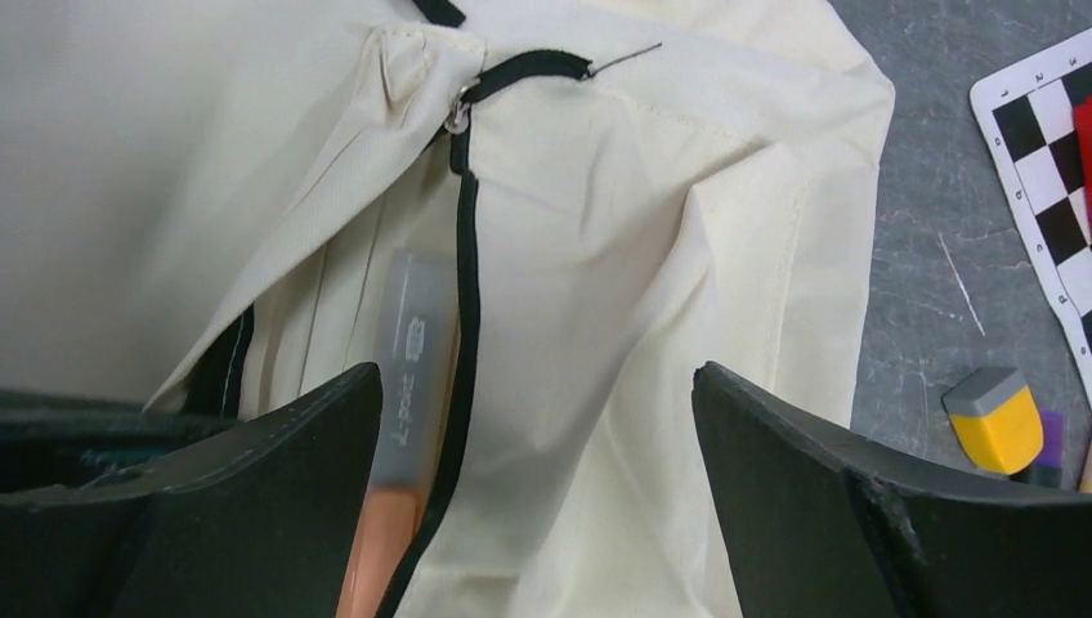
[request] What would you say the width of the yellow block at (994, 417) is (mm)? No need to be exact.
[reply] 47
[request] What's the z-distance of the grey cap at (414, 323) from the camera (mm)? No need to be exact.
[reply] 173
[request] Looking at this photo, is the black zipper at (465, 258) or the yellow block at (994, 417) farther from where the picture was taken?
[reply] yellow block
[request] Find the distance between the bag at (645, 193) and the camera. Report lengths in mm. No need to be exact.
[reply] 204
